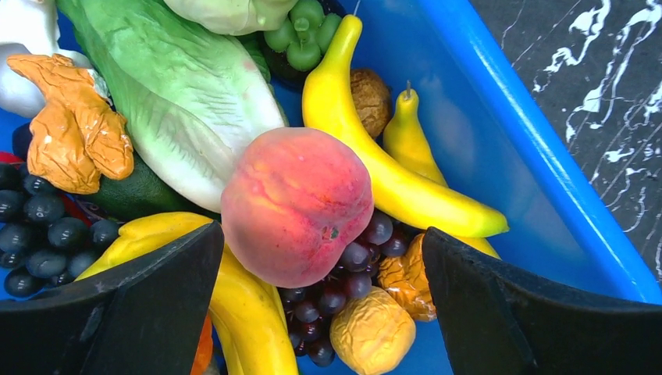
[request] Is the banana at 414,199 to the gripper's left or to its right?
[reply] The banana at 414,199 lies to the gripper's right.
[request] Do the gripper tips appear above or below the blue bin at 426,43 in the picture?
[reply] In the picture, the gripper tips are below the blue bin at 426,43.
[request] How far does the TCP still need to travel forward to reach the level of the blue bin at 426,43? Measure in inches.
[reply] Only counting the approach direction, the blue bin at 426,43 is forward of the fingertip plane by 3.4 inches.
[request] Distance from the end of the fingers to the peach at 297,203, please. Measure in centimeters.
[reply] From the fingertips, the distance to the peach at 297,203 comes to 1.8 centimeters.
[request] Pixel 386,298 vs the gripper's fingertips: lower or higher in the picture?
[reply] Pixel 386,298 is lower in the picture.
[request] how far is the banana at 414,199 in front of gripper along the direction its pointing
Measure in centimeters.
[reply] The gripper's remaining advance to be level with the banana at 414,199 is 4.5 centimeters.
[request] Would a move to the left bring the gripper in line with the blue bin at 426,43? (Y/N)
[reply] N.
